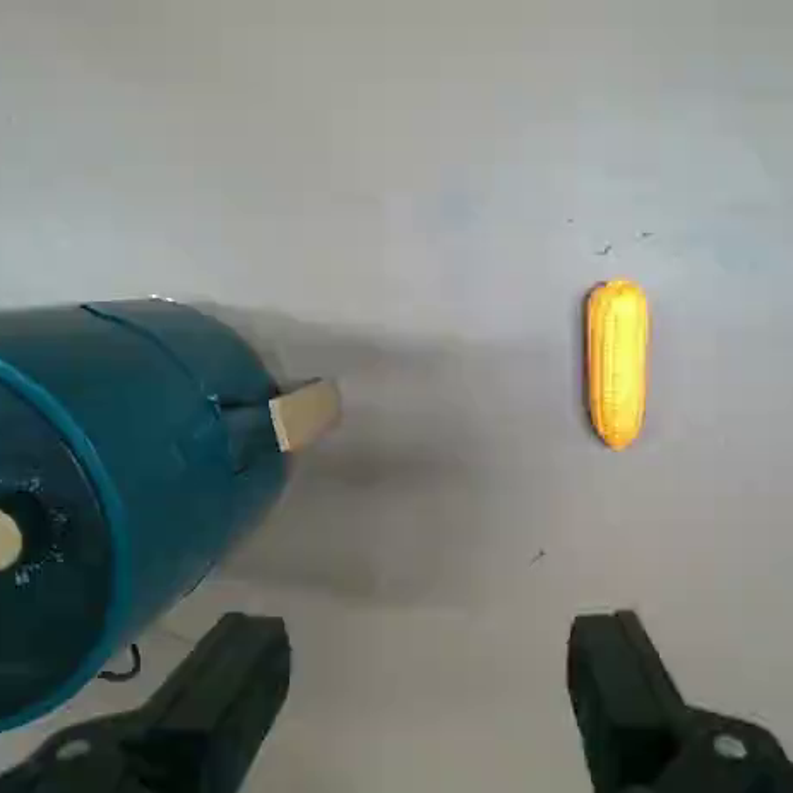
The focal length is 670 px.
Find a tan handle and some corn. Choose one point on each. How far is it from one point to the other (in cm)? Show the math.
Tan handle: at (305, 411), depth ≈ 47.5 cm
Corn: at (617, 324), depth ≈ 50.5 cm
Gap in the image plane ≈ 23.9 cm
Depth gap = 50.5 − 47.5 = 3.0 cm
Distance = √(gap in the image plane² + depth gap²) = √(23.9² + 3.0²) = 24.1 cm
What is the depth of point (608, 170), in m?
0.52
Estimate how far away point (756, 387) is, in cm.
55.4
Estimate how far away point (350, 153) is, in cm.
52.3
